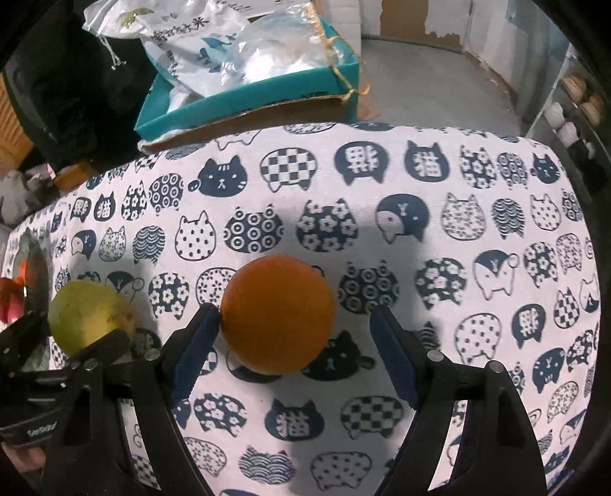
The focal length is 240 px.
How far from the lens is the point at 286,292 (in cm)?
11.3

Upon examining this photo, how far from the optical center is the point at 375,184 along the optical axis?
0.152 metres

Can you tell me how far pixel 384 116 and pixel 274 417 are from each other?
2.716 ft

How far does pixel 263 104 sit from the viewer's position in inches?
11.09

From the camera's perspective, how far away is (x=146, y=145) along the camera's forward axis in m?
0.303

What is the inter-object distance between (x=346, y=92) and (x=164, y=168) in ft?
0.844

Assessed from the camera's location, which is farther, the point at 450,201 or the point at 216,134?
the point at 216,134

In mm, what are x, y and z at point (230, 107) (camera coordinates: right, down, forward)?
(-90, -193, 276)

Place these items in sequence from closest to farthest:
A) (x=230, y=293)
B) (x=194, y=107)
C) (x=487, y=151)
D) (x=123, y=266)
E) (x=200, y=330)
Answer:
1. (x=200, y=330)
2. (x=230, y=293)
3. (x=487, y=151)
4. (x=123, y=266)
5. (x=194, y=107)

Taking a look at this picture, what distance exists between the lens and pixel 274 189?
16.4 cm

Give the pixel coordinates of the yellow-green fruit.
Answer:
(88, 321)

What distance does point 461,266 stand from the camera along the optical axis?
0.439 ft

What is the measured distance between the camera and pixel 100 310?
0.117 meters

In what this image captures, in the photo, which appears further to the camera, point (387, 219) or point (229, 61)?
point (229, 61)

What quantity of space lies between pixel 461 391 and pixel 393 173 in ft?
0.457

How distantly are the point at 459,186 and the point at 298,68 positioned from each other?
0.270 metres

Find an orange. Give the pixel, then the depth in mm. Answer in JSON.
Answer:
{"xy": [276, 316], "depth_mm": 111}

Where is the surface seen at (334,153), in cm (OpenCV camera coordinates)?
(2.8, -6.6, 15.8)

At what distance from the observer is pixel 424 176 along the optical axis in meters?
0.145
